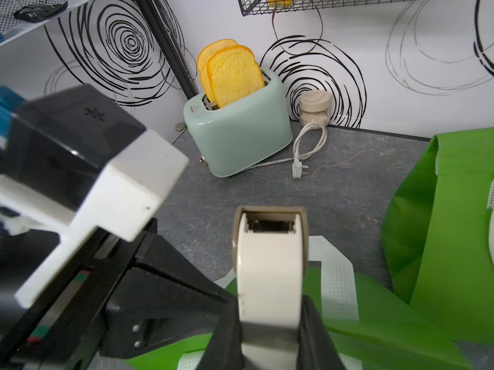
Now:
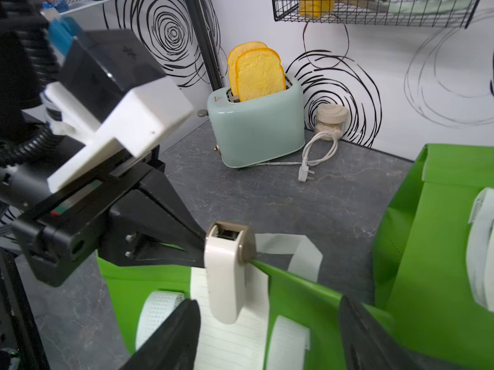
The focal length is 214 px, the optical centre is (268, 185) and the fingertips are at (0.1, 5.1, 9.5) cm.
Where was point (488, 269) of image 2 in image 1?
out of view
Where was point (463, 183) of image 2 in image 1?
[478, 169]
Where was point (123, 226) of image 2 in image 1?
[126, 318]
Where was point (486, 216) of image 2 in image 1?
out of view
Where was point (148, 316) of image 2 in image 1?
out of view
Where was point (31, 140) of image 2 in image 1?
out of view
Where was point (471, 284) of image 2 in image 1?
out of view
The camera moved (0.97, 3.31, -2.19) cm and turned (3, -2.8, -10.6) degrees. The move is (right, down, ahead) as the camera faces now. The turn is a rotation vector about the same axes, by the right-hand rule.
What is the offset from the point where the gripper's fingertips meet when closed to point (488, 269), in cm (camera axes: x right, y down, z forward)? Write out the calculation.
Match in image 1: out of view, so can't triangulate
Depth ≈ 20.6 cm
Right of the camera ≈ 21.2 cm
Down from the camera ≈ 7.5 cm
From the fingertips = (right, down, depth) − fingertips = (21.2, 7.5, 20.6) − (0.1, 5.1, 9.5) = (21.1, 2.4, 11.1) cm
Between the fingers? no
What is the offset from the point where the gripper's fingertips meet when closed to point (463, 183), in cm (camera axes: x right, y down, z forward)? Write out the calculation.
Match in image 1: (478, 169)
Lens distortion: small
Without the rotation = (478, 169) rotated by (-3, 2.8, 10.6) degrees = (498, 222)
Disparity in y = 222 − 183 = 39 px
Pixels from centre = 222 − 185 = 37 px
Depth = (focal length × move down − pixels from centre × move ahead) / disparity = (214 × 3.31 − 37 × (-2.19)) / 39 = (708.34 − (-81.03)) / 39 = 789.37 / 39 = 20.2 cm
Right of the camera = (x − centre x) × depth / focal length = (463 − 268) × 20.2 / 214 = 18.4 cm
Down from the camera = (y − centre y) × depth / focal length = (183 − 185) × 20.2 / 214 = -0.2 cm
From the fingertips = (right, down, depth) − fingertips = (18.4, -0.2, 20.2) − (0.1, 5.1, 9.5) = (18.3, -5.3, 10.7) cm
Between the fingers? no
